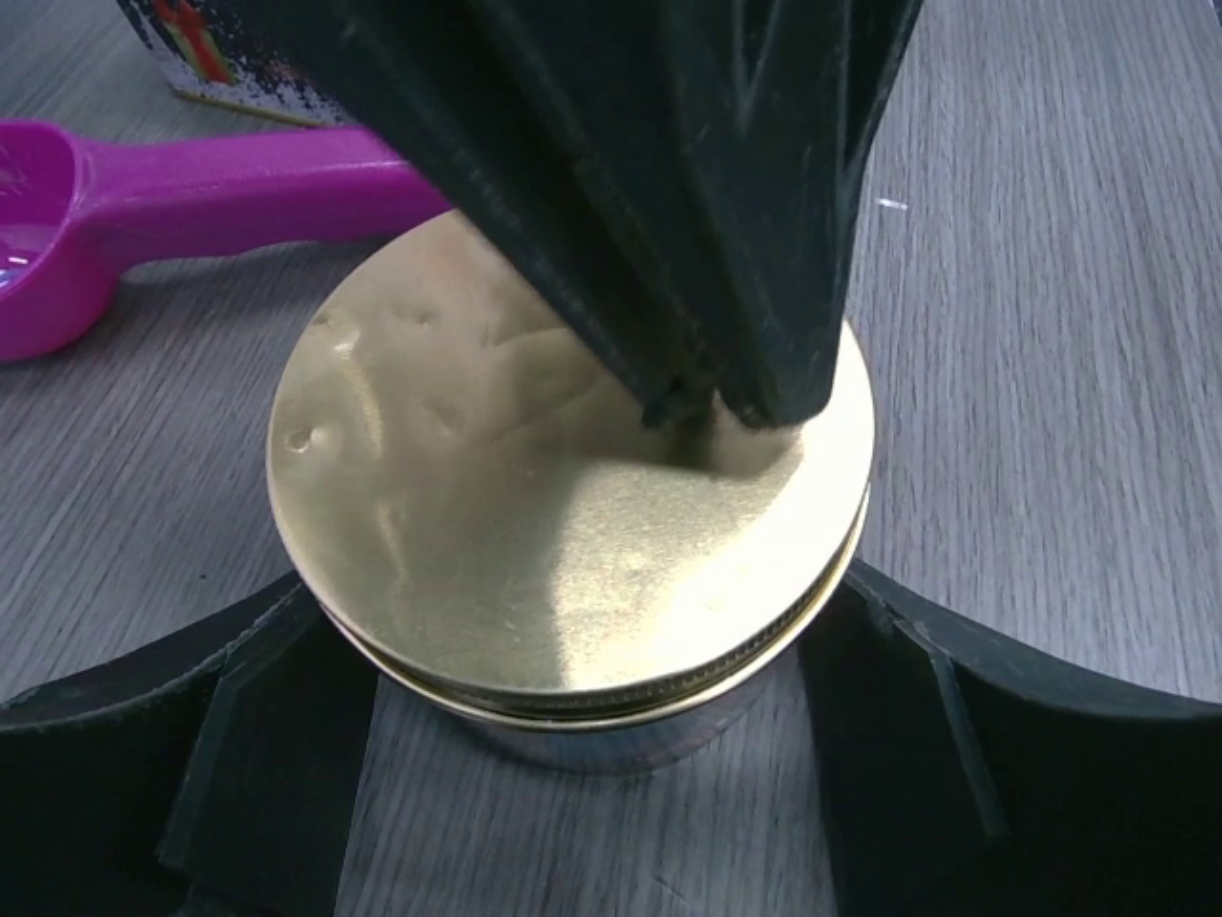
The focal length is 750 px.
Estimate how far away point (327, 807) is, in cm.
10.5
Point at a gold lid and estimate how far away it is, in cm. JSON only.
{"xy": [556, 497], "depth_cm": 9.2}
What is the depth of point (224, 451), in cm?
18.2
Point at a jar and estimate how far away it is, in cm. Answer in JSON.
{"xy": [575, 734], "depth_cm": 9.3}
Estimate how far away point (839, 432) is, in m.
0.093
